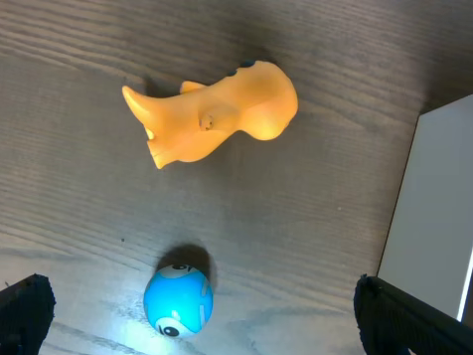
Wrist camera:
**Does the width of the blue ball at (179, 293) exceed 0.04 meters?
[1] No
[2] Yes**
[2]

